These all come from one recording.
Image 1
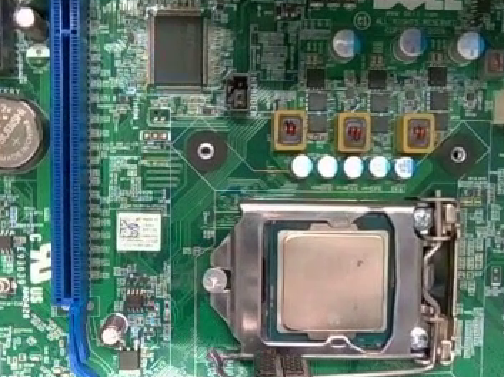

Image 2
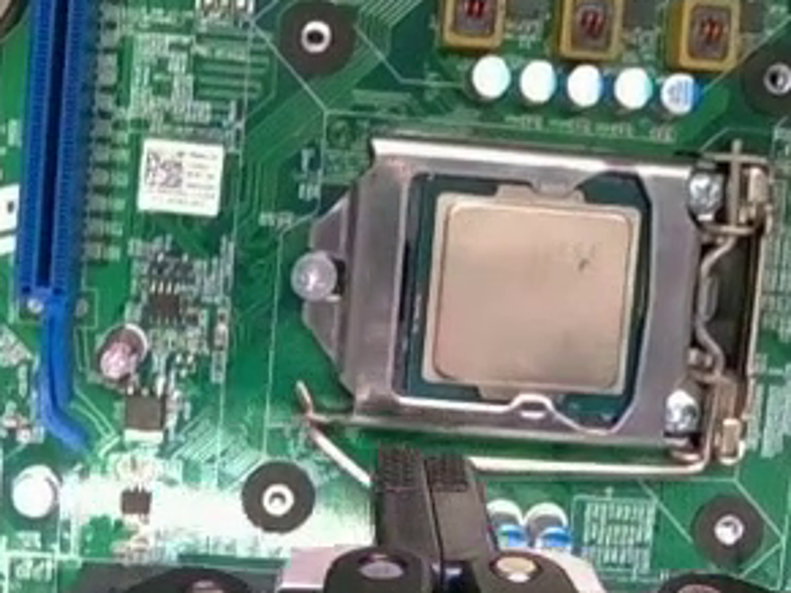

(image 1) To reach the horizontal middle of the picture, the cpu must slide left.
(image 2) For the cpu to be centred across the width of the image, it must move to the left.
